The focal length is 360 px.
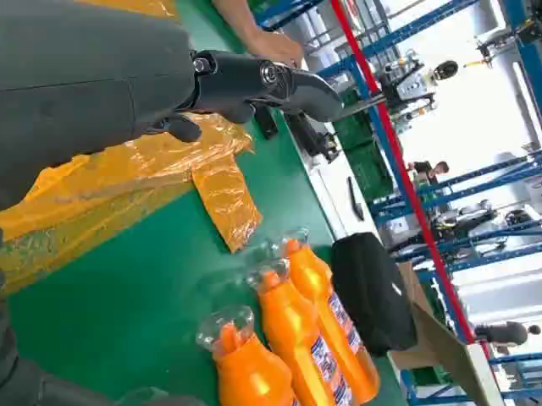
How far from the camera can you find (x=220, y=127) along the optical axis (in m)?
0.54

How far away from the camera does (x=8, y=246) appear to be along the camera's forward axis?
22.6 cm

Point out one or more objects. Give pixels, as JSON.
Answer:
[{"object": "sheet", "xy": [137, 169]}]

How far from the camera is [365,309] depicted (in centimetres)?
68.7

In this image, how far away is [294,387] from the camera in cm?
42.3
